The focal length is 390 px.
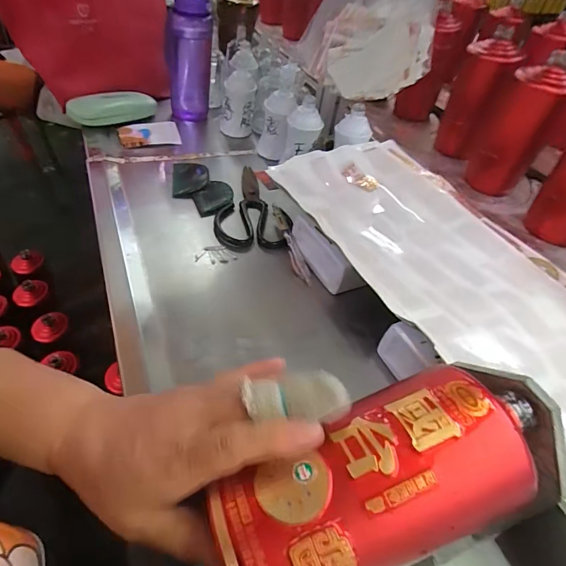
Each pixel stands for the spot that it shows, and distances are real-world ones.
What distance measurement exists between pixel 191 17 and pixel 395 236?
17.80 inches

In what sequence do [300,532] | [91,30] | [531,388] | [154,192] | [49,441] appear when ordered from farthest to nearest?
[91,30] → [154,192] → [531,388] → [49,441] → [300,532]

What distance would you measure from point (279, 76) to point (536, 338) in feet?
1.829

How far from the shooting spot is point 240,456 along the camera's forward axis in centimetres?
20.3

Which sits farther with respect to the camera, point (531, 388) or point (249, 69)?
point (249, 69)

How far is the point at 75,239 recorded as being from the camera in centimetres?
172.6

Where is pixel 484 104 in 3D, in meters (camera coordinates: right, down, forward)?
(0.314, -0.280, 0.627)

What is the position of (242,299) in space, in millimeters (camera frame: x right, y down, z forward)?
(-49, 19, 470)

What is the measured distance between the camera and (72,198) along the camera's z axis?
160.4 cm

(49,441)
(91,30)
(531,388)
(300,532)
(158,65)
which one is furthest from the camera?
(158,65)

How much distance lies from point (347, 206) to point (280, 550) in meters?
0.390

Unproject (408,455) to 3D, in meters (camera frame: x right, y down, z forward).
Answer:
(0.064, 0.088, 0.212)

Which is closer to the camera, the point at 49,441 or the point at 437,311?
the point at 49,441

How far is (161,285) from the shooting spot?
458 millimetres

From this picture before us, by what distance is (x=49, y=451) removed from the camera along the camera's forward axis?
0.234 meters

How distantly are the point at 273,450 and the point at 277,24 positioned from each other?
1157 millimetres

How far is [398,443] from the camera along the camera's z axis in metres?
0.215

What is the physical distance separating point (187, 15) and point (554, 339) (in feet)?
2.070

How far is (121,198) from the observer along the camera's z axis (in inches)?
20.86

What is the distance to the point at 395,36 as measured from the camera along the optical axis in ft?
1.607

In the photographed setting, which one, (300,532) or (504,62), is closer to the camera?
(300,532)

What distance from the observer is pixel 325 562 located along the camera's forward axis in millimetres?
195

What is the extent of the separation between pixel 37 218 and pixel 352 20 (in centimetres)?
167.5
